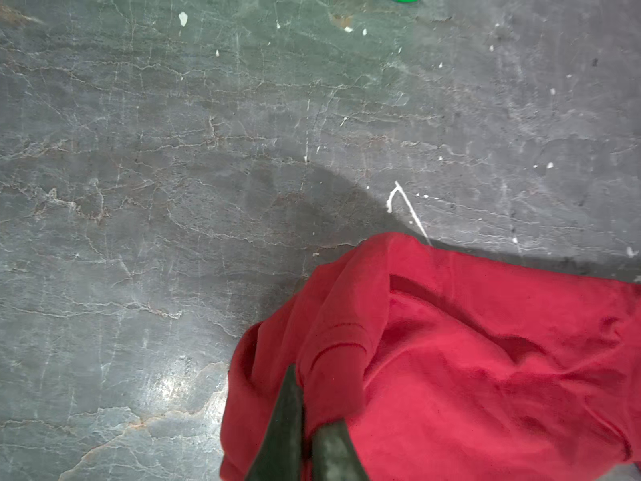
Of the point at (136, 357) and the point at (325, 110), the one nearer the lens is the point at (136, 357).
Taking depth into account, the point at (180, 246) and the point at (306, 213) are 9.1 cm apart.
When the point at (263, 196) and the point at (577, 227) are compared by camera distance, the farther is the point at (577, 227).
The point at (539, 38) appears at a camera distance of 26.2 cm.
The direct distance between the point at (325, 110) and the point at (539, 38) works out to 22.9 cm.
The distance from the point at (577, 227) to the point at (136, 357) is 37.0 cm.
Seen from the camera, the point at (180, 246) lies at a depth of 18.1 cm.
